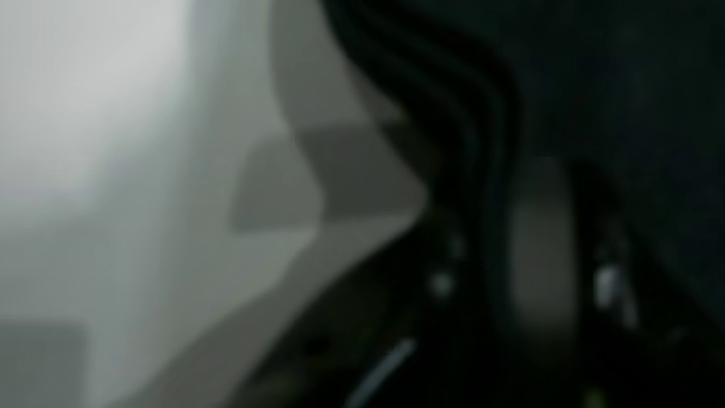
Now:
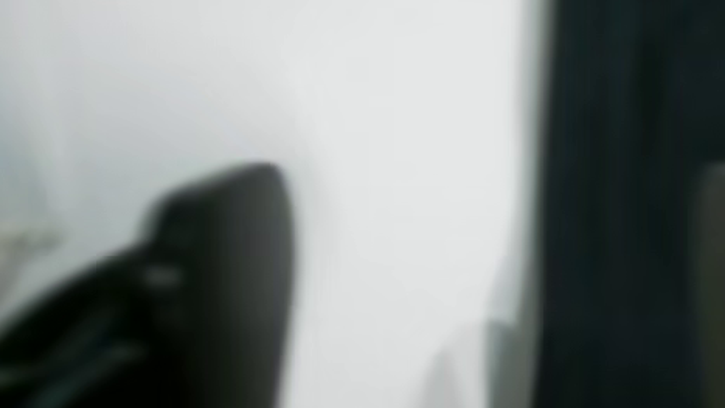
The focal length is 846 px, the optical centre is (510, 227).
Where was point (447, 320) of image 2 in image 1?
out of view
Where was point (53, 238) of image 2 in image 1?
out of view
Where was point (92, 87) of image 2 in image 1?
out of view
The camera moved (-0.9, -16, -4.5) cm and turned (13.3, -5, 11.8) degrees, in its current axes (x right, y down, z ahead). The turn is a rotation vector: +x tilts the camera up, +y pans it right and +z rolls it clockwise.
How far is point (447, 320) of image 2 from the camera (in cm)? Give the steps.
Match in image 1: out of view, so can't triangulate
Depth ≈ 18.8 cm
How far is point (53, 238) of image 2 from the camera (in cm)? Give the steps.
Match in image 1: out of view, so can't triangulate
Depth ≈ 19.2 cm
